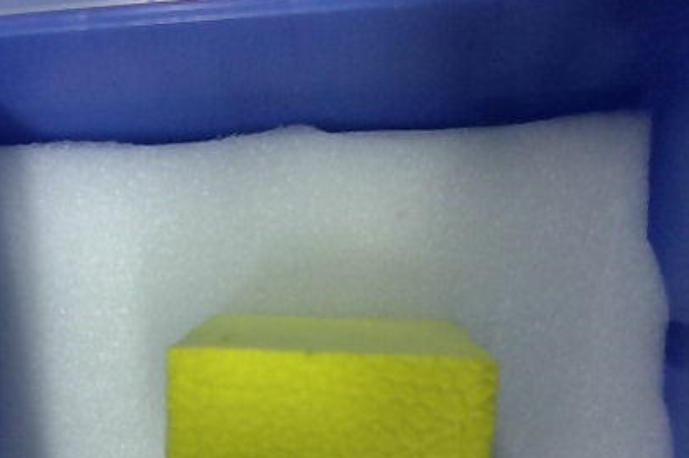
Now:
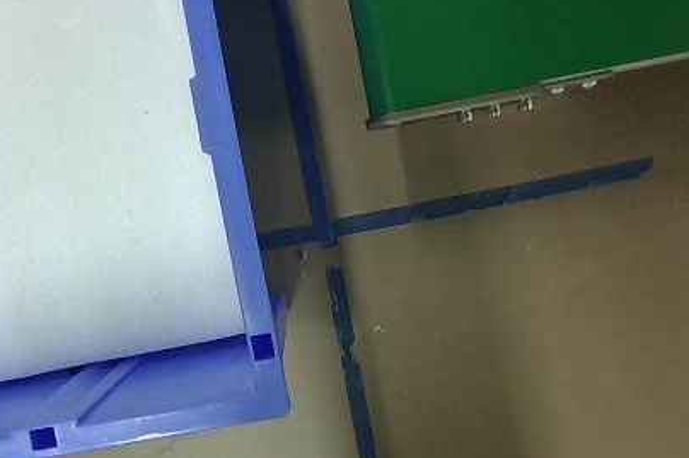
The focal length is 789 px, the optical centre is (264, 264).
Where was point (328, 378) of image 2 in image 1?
out of view
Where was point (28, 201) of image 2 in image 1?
out of view
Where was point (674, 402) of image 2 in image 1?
out of view
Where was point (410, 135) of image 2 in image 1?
out of view
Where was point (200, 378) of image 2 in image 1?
out of view
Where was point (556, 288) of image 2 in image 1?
out of view
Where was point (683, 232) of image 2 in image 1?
out of view
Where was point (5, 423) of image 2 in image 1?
out of view
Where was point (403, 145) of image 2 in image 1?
out of view
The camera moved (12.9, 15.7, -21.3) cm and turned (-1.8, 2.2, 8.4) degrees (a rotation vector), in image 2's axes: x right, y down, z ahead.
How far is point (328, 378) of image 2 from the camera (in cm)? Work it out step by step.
Same point in image 1: out of view, so can't triangulate
Depth ~ 45.3 cm
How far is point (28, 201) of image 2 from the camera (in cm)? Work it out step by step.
Same point in image 1: out of view, so can't triangulate
Depth ~ 41.8 cm
